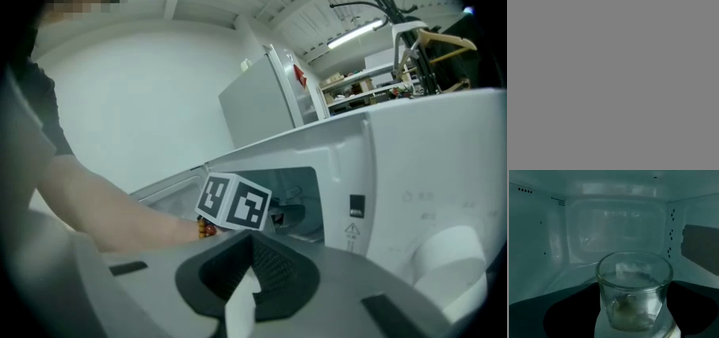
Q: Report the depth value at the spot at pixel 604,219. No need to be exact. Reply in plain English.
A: Along the camera's viewing axis, the spot at pixel 604,219 is 244 mm out.
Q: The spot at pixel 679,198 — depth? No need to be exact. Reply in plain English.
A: In camera coordinates, the spot at pixel 679,198 has a depth of 161 mm.
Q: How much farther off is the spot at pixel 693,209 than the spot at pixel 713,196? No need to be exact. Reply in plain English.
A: The spot at pixel 693,209 sits deeper in the scene than the spot at pixel 713,196, by 53 mm.
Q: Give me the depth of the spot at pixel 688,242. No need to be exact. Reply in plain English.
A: Along the camera's viewing axis, the spot at pixel 688,242 is 157 mm out.
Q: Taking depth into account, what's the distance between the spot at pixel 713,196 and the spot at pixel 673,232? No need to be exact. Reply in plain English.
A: Between the spot at pixel 713,196 and the spot at pixel 673,232, the distance is 136 mm.
